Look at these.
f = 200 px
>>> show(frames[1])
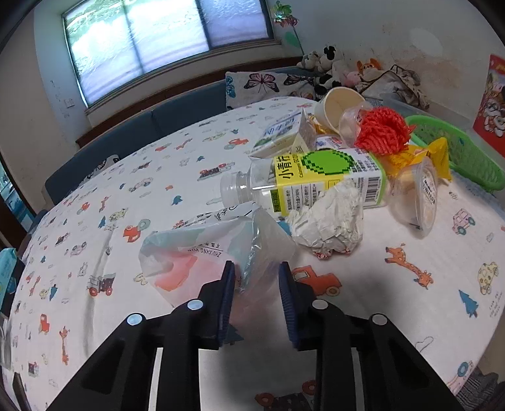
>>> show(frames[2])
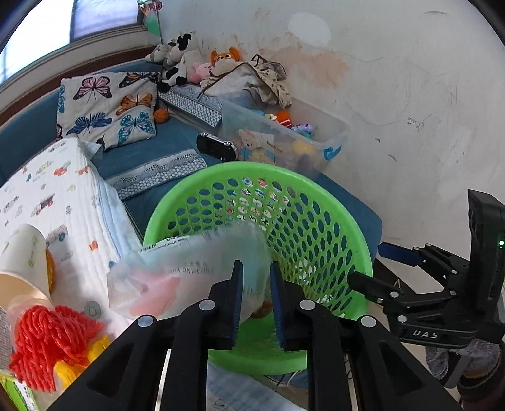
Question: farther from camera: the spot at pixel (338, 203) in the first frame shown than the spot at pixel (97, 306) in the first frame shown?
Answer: no

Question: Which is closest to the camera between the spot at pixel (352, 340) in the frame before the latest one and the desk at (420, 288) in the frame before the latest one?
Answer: Between the spot at pixel (352, 340) in the frame before the latest one and the desk at (420, 288) in the frame before the latest one, the one closer to the camera is the spot at pixel (352, 340) in the frame before the latest one.

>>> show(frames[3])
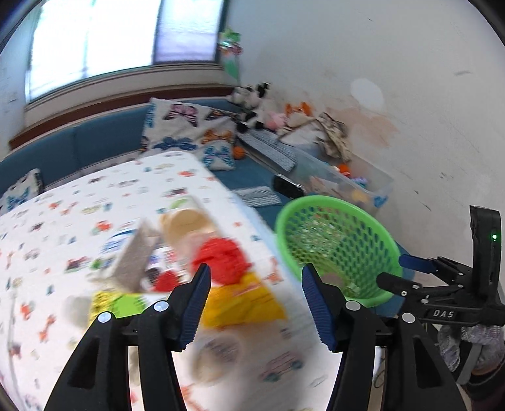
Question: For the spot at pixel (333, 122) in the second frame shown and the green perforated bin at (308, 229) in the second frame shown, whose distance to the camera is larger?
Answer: Of the spot at pixel (333, 122) in the second frame shown and the green perforated bin at (308, 229) in the second frame shown, the one with the larger depth is the spot at pixel (333, 122) in the second frame shown.

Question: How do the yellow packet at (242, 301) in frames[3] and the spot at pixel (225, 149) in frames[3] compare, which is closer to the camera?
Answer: Depth-wise, of the yellow packet at (242, 301) in frames[3] and the spot at pixel (225, 149) in frames[3], the nearer is the yellow packet at (242, 301) in frames[3].

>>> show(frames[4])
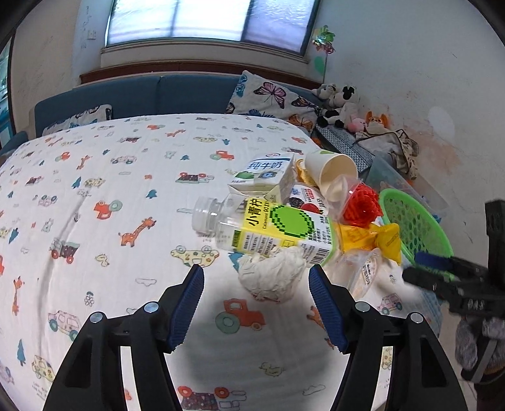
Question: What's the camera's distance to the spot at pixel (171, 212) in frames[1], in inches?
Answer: Along the camera's viewing axis, the spot at pixel (171, 212) in frames[1] is 10 inches out.

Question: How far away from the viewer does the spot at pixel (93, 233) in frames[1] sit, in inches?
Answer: Looking through the camera, the spot at pixel (93, 233) in frames[1] is about 10 inches away.

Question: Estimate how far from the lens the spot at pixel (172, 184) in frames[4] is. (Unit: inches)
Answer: The distance between the lens and the spot at pixel (172, 184) in frames[4] is 11 inches.

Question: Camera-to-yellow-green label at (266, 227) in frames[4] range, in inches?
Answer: Measured from the camera, the yellow-green label at (266, 227) in frames[4] is 8 inches away.

